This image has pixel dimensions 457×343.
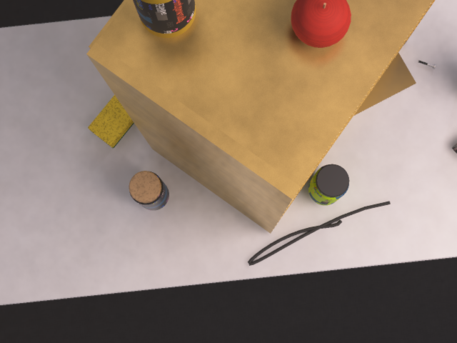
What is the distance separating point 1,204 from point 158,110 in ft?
2.245

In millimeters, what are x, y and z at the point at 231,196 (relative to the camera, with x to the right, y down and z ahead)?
(5, 41, 1230)

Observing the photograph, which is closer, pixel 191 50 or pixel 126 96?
pixel 191 50

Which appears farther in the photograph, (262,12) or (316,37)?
(262,12)

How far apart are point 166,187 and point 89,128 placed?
197 millimetres

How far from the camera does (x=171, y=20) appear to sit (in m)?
0.775

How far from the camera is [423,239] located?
1400 millimetres

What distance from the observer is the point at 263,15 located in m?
0.829

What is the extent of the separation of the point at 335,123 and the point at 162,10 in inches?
8.93

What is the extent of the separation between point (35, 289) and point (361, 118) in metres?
0.714

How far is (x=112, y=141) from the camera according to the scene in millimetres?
1411

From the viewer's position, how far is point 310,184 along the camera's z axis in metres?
1.373

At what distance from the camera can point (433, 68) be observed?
144.1cm

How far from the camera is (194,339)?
202.5 cm

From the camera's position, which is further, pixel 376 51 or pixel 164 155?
pixel 164 155

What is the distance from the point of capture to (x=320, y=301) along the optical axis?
2034mm

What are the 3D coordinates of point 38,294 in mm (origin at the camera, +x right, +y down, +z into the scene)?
(-364, 236, 1398)
